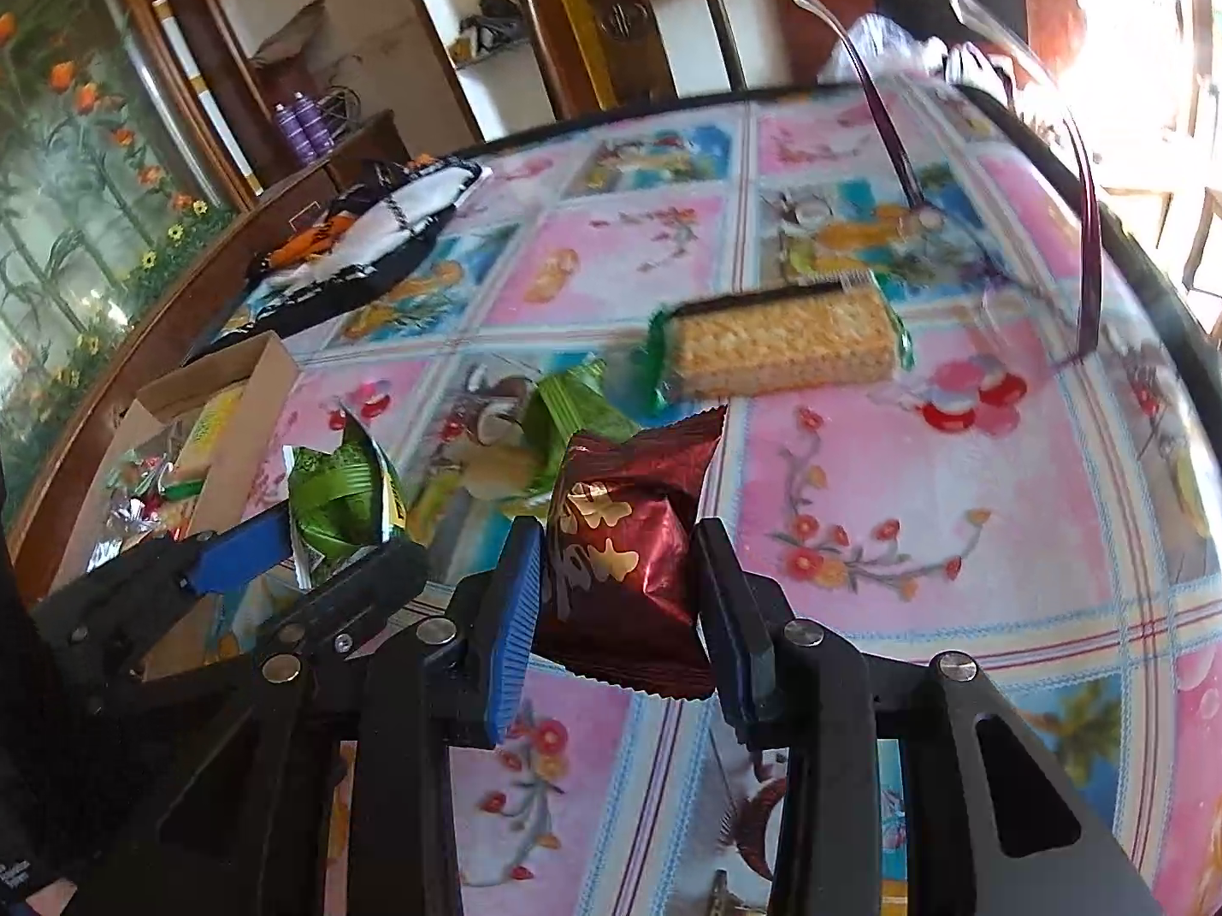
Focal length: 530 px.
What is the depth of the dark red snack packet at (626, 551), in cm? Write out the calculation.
True size ≈ 3.2 cm
Opposite edges: (547, 548), (693, 554)
Size in pixels = √((693 − 547)² + (554 − 548)²) = 146 px
Distance = focal length × true size ÷ size in pixels = 530 × 3.2 ÷ 146 = 11.6 cm
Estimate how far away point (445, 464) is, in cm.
22.4
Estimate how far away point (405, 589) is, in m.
0.132
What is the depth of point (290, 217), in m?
1.234
